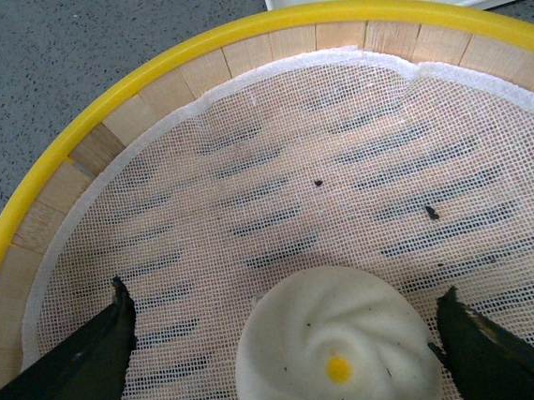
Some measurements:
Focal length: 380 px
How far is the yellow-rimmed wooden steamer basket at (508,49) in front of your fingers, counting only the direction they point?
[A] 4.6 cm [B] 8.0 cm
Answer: A
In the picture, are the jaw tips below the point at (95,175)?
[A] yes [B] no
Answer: A
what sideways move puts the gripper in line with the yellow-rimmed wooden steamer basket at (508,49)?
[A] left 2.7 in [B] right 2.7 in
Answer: B
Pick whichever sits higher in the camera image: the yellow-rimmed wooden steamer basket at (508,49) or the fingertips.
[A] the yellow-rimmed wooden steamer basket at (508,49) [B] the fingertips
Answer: A
